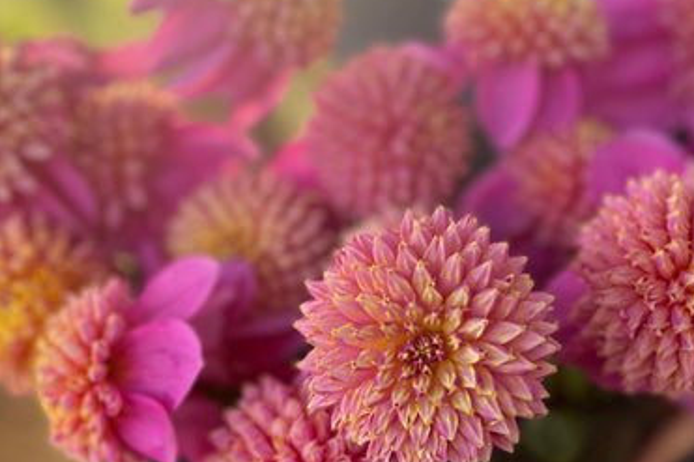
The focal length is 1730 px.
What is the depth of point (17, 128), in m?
0.777
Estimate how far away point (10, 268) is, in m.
0.778
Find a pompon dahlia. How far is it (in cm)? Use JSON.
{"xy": [427, 343], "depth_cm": 62.6}
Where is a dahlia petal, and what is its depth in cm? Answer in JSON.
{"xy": [633, 159], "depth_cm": 77.6}
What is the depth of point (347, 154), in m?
0.801
